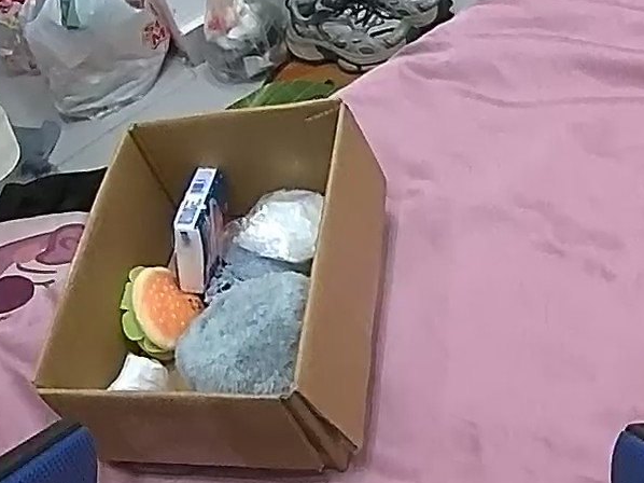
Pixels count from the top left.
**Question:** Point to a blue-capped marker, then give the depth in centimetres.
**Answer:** not in view

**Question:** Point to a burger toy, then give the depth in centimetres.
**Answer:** (163, 307), 47.1 centimeters

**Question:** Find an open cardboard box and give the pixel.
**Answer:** (209, 435)

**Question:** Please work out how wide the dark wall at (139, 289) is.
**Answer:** not in this picture

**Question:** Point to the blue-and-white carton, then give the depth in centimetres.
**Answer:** (198, 220), 47.4 centimeters

